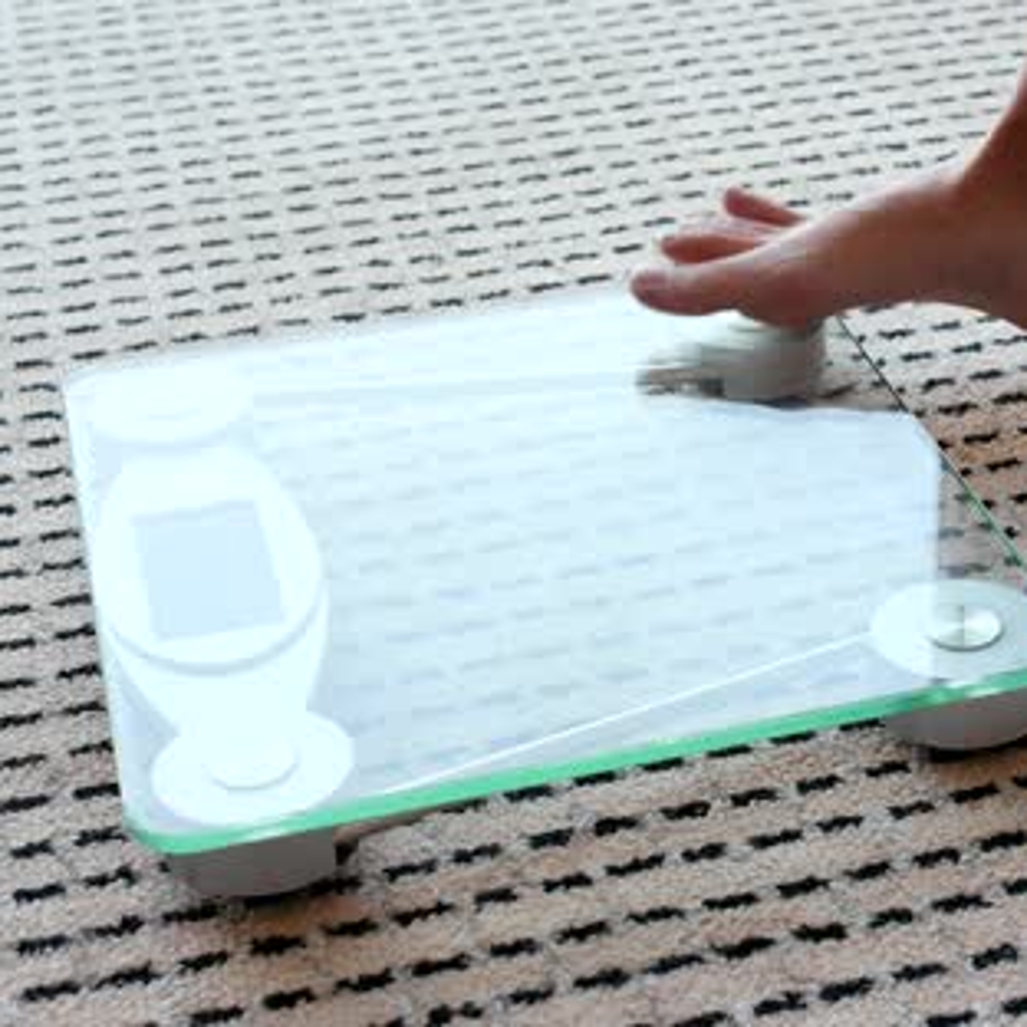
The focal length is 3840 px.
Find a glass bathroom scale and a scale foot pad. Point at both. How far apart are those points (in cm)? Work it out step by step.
Glass bathroom scale: pixel (521, 571), depth ≈ 123.9 cm
Scale foot pad: pixel (261, 867), depth ≈ 113.6 cm
Difference across the image ≈ 10.9 cm
Depth difference = 123.9 − 113.6 = 10.3 cm
Distance = √(difference across the image² + depth difference²) = √(10.9² + 10.3²) = 15.0 cm
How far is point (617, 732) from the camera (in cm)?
115.6
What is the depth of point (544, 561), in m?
1.245
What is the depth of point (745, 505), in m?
1.272
